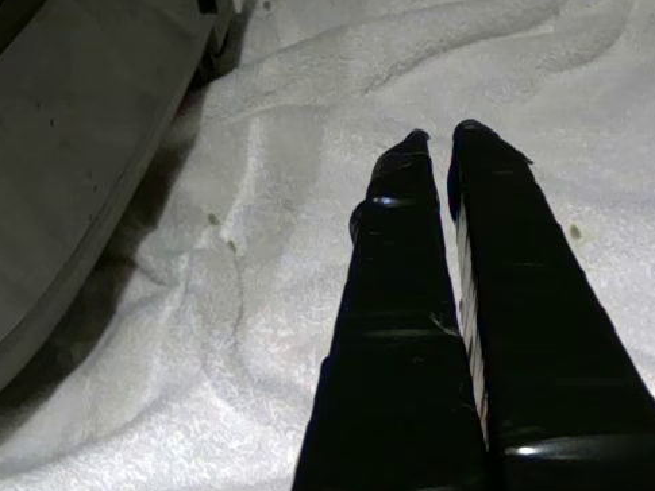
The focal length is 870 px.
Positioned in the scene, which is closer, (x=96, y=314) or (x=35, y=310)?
(x=35, y=310)

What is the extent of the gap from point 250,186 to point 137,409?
4.65 inches

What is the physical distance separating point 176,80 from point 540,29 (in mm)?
210

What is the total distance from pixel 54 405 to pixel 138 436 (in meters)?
0.043

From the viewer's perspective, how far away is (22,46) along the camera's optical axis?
26.4 centimetres

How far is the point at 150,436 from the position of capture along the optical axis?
325mm

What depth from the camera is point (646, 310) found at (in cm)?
34.7

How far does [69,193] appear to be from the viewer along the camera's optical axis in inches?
11.88

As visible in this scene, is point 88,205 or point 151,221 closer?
point 88,205

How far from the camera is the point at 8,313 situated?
287 millimetres

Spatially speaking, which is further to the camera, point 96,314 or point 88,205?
point 96,314

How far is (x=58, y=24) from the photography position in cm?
28.1

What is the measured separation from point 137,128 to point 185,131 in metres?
0.087

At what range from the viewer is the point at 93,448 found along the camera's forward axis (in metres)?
0.325

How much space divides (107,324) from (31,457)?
0.061 m

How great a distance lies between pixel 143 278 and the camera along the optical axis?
1.252ft

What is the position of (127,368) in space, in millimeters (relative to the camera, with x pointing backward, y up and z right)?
(-349, -49, -78)

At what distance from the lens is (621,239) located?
0.369 m

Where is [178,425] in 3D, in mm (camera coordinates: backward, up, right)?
(-327, -67, -54)

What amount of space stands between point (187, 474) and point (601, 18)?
0.323m

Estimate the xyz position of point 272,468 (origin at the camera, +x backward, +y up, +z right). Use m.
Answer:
(-0.314, -0.080, -0.019)
